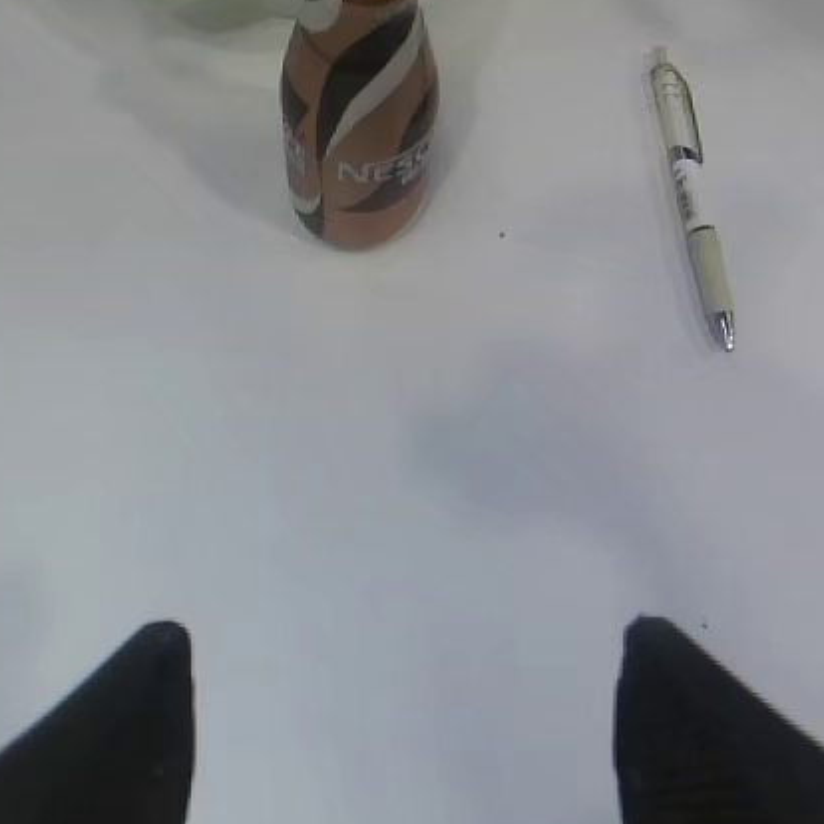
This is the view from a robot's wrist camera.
Please find the distance between the coffee bottle at (359, 118) and the gripper's fingertips. In m, please.

It measures 0.240 m.

The white pen at (689, 194), relative to the gripper: left side or right side?

Going by the photo, right.

Vertical offset of the white pen at (689, 194) w.r.t. gripper axis, gripper frame. In m, please.

The white pen at (689, 194) is 0.017 m up.

how far do the fingers have to go forward to get to the white pen at (689, 194)
In m, please.

Looks like 0.329 m.

